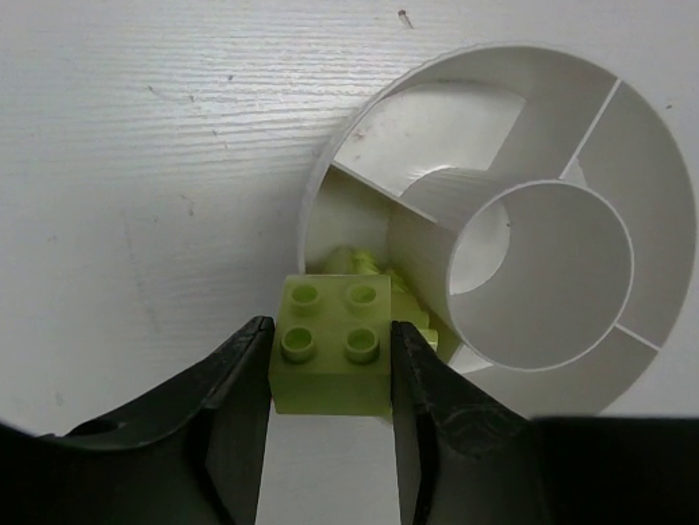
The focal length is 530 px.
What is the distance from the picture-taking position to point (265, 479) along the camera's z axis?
0.973 feet

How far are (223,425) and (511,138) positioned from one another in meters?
0.204

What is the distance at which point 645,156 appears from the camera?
0.199 metres

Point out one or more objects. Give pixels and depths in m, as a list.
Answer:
- bowl [667, 211]: 0.202 m
- lime brick [331, 374]: 0.132 m

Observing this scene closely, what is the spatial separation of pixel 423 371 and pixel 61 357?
9.21 inches

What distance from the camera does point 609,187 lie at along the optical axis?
0.709 feet

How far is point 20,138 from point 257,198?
112mm

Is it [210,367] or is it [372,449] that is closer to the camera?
[210,367]

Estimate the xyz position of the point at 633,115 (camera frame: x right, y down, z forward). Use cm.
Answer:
(10.2, -5.3, 19.0)

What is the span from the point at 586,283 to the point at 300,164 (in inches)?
5.70

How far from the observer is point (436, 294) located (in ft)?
0.589

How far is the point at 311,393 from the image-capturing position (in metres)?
0.137

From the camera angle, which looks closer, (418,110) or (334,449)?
(418,110)

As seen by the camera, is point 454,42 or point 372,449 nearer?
point 454,42

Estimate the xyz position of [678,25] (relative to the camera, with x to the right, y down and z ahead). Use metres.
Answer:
(0.171, -0.124, 0.274)

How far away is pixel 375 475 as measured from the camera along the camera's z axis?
11.96 inches

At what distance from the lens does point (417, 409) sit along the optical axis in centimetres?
8.6

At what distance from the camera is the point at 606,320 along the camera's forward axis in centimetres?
17.1
